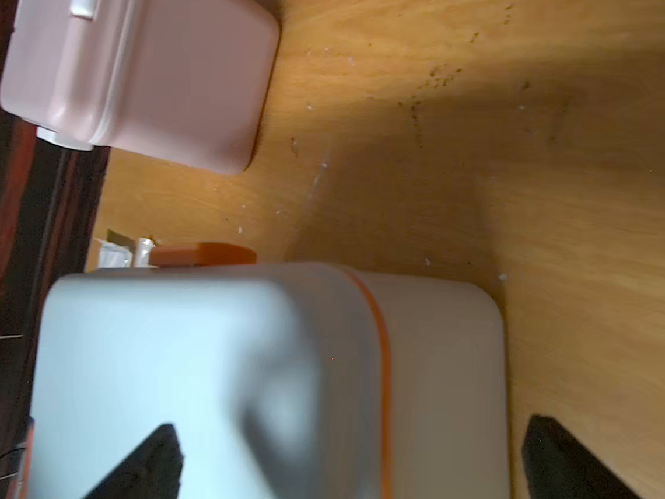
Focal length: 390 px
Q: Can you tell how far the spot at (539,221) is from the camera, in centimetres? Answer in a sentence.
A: The range from the camera to the spot at (539,221) is 20.2cm.
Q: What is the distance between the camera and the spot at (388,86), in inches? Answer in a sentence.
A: Looking through the camera, the spot at (388,86) is about 10.7in away.
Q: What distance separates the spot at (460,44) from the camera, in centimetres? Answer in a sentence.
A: Measured from the camera, the spot at (460,44) is 23.8cm away.
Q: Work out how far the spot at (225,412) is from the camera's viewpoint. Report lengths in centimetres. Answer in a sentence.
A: From where the picture was taken, the spot at (225,412) is about 13.0cm away.
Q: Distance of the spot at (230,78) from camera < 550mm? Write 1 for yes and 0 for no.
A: 1
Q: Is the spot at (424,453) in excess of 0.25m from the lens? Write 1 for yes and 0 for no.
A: 0
